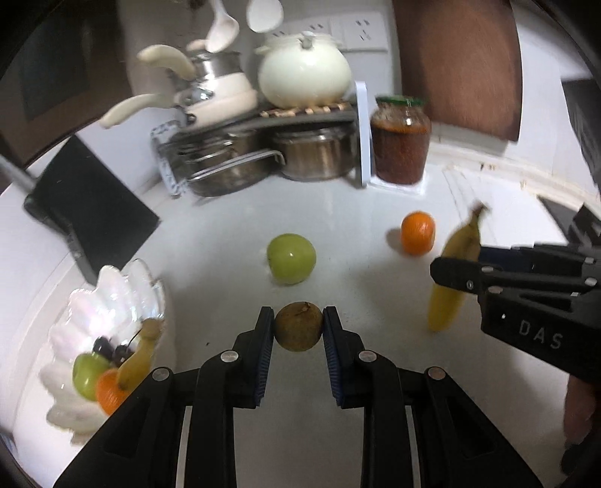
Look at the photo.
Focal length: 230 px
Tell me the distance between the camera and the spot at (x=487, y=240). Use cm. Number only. 22.8
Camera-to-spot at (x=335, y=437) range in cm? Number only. 12.1
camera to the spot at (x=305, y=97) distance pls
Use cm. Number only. 29.7
